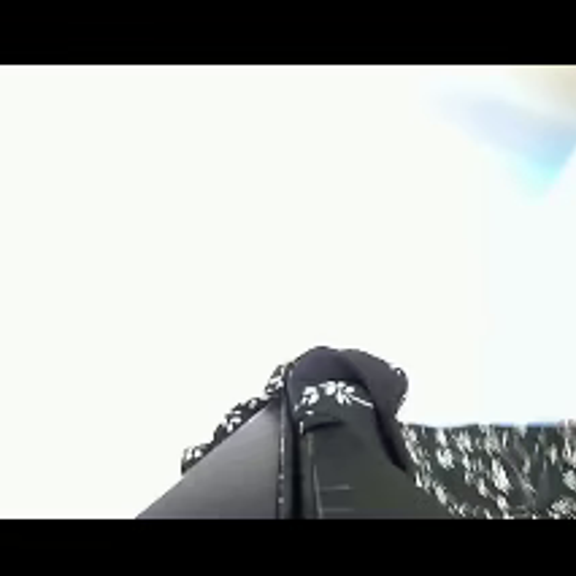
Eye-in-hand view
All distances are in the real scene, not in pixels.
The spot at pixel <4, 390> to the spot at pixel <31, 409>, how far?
Measured point to point, the spot at pixel <4, 390> and the spot at pixel <31, 409> are 0.019m apart.
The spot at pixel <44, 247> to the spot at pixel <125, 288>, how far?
Measured point to point, the spot at pixel <44, 247> and the spot at pixel <125, 288> are 0.060m apart.
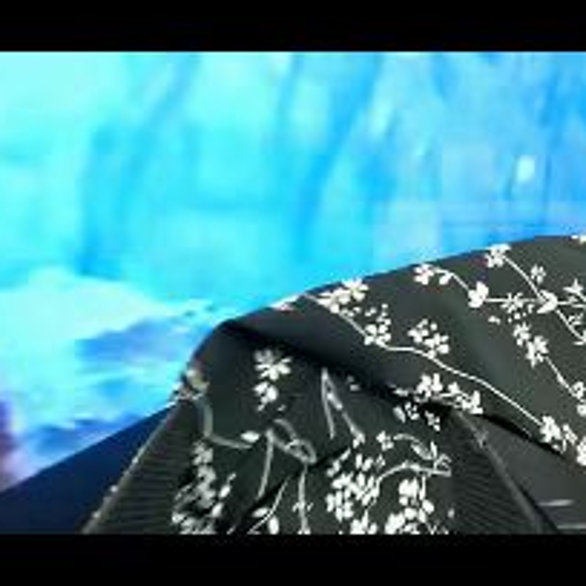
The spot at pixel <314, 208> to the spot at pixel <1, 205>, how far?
Measured point to point, the spot at pixel <314, 208> and the spot at pixel <1, 205> are 0.088m apart.
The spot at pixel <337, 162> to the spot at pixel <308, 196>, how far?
Measured point to point, the spot at pixel <337, 162> and the spot at pixel <308, 196> are 0.014m apart.
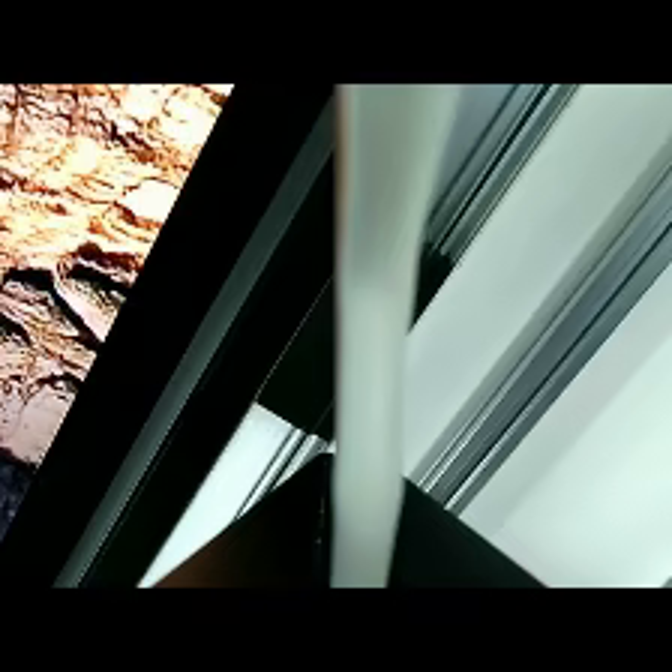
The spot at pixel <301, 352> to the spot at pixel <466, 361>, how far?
Measured point to point, the spot at pixel <301, 352> and the spot at pixel <466, 361> are 0.073m apart.
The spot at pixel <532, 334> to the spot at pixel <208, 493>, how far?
Measured point to point, the spot at pixel <532, 334> and the spot at pixel <208, 493> are 0.181m apart.
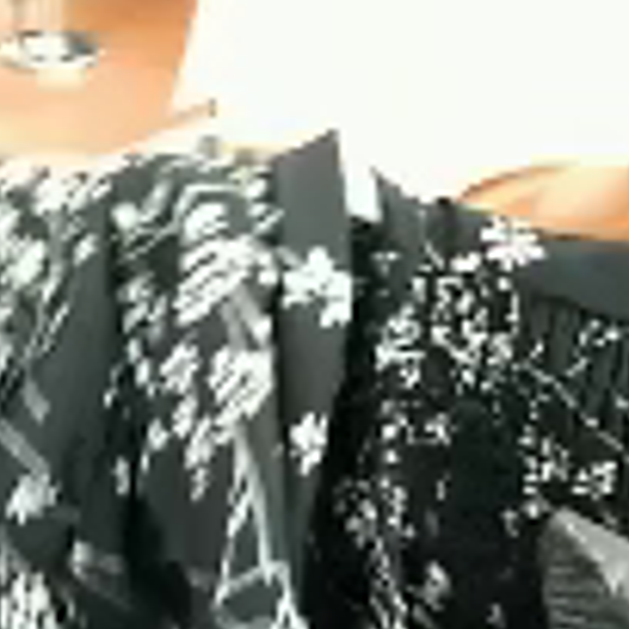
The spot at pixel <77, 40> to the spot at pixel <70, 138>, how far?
Measured point to point, the spot at pixel <77, 40> and the spot at pixel <70, 138> are 0.505m apart.
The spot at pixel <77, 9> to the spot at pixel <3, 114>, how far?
Measured point to point, the spot at pixel <77, 9> and the spot at pixel <3, 114> are 0.641m apart.
